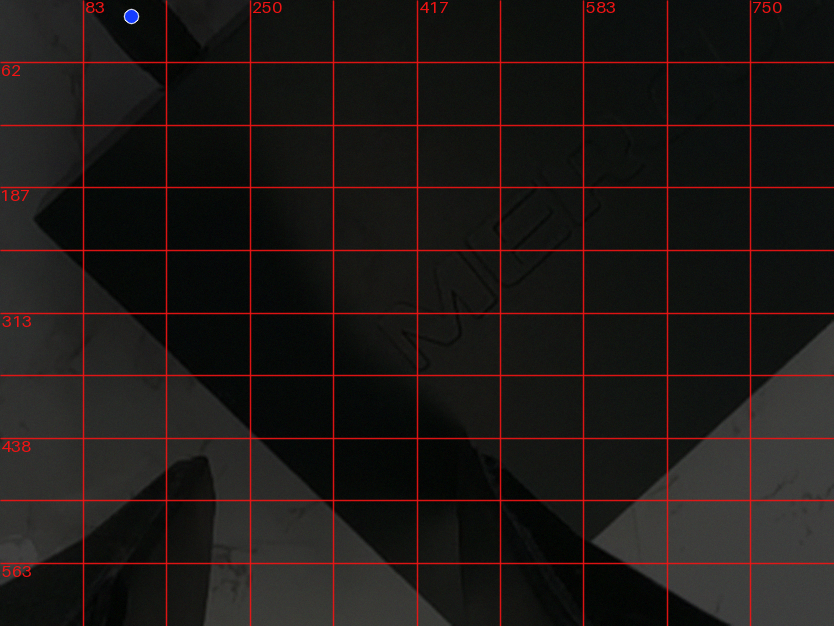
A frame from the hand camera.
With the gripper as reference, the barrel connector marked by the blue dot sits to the left.
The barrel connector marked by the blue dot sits 4.8 inches from the camera.
